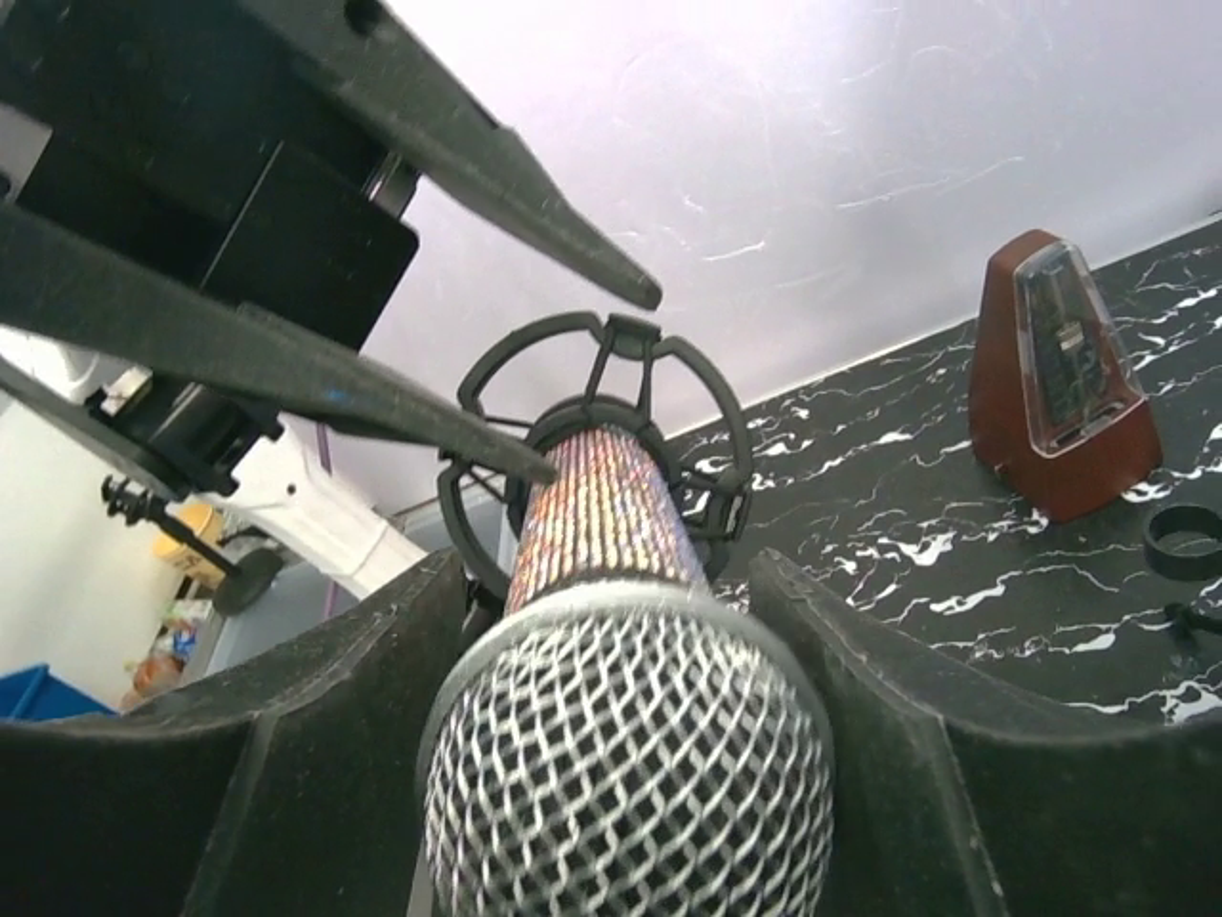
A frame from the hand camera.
Is the metronome @ (1058, 409) or the microphone @ (625, 749) the nearer one? Closer: the microphone
need width of the metronome @ (1058, 409)
Round it. I'd put it at 0.11 meters.
Find the real distance, not the image one, between the metronome @ (1058, 409) and the microphone @ (625, 749). Round it. 0.52 meters
